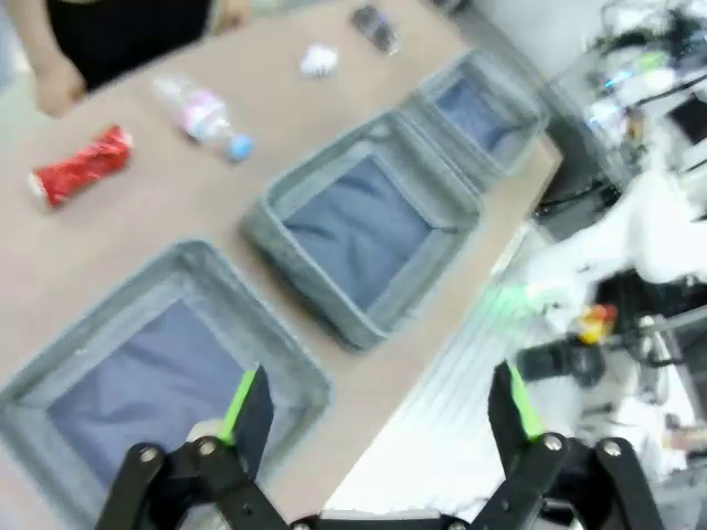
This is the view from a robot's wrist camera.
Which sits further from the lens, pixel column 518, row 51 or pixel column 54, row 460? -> pixel column 518, row 51
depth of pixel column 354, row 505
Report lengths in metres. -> 0.558 metres
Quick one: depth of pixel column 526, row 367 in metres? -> 0.800 metres
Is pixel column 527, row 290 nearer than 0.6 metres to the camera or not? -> nope
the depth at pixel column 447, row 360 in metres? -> 0.729 metres
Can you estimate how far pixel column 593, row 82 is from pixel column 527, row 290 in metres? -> 1.682 metres
